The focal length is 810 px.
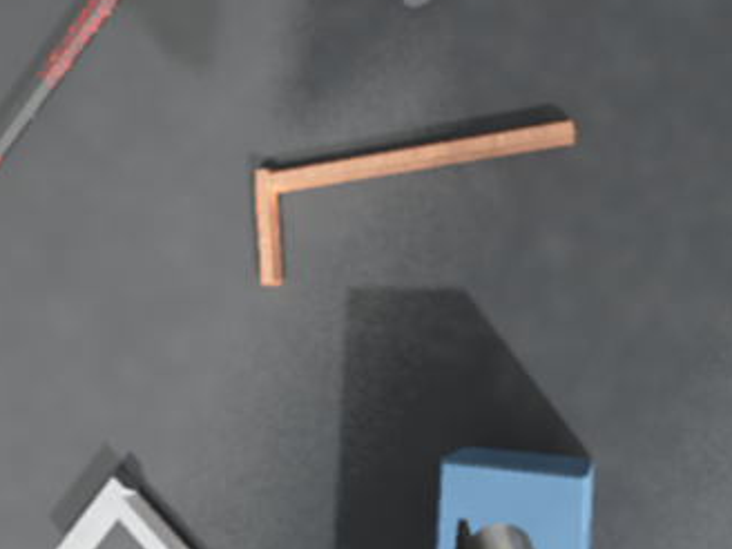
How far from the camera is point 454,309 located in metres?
0.209

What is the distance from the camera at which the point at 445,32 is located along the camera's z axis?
218mm

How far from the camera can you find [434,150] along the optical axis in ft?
0.687

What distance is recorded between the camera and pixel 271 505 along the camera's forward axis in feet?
0.708

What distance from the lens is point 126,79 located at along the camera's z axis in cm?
24.5

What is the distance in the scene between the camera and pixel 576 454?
19.7 cm

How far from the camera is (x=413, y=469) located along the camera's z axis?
207 millimetres

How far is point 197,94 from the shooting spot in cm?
23.7
